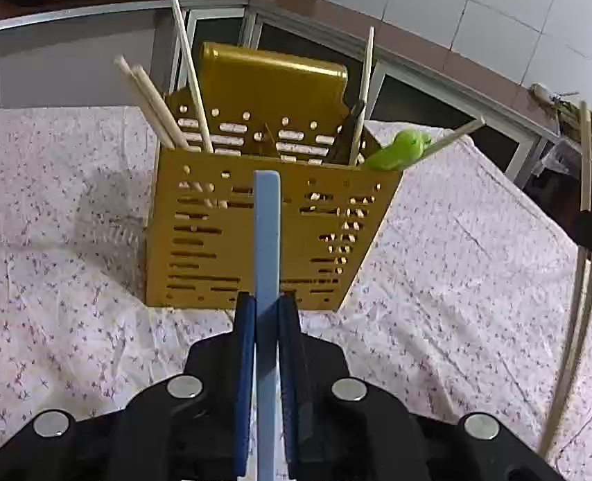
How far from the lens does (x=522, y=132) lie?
104.0 centimetres

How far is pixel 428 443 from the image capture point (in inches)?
2.86

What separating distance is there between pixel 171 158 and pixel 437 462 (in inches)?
7.62

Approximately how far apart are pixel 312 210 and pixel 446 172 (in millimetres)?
398

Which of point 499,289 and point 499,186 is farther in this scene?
point 499,186

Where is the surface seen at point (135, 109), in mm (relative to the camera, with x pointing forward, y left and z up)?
(486, 198, 160)

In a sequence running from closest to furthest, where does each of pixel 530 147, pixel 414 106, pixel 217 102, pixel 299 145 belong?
1. pixel 217 102
2. pixel 299 145
3. pixel 530 147
4. pixel 414 106

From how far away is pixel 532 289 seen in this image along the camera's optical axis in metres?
0.43

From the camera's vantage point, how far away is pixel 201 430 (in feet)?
0.24

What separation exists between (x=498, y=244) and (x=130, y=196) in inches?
16.34

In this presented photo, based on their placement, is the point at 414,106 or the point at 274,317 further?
the point at 414,106

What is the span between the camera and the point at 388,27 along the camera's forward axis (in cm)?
154.8

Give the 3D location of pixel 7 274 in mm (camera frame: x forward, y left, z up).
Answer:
(259, 208, -29)

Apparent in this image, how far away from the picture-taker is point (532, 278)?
1.466ft

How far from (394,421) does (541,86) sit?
167.2 centimetres

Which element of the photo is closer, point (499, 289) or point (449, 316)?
point (449, 316)

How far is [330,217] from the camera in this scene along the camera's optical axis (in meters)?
0.27

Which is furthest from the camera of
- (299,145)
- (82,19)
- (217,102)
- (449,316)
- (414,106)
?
(414,106)

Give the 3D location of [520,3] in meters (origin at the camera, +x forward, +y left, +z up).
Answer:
(1.306, -0.896, 0.887)

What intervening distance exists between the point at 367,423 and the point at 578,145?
137.9cm

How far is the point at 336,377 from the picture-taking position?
9.1cm

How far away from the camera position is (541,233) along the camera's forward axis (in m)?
0.53

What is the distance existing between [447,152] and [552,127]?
2.128 feet
